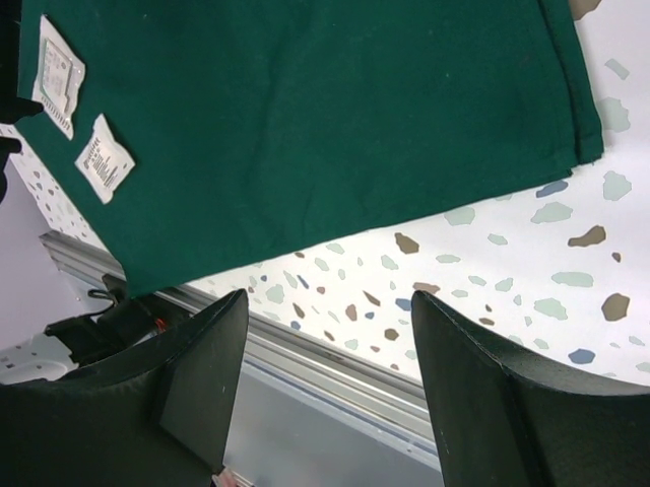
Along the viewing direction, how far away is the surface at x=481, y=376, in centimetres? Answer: 7.9
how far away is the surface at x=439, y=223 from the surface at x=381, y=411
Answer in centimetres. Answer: 24.3
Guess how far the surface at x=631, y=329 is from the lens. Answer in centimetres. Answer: 22.8
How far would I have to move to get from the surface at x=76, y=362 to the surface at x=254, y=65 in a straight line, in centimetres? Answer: 43.0
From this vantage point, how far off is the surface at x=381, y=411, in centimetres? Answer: 41.6
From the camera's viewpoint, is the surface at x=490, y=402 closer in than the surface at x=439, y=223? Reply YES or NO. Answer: YES
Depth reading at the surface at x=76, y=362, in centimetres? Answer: 48.5
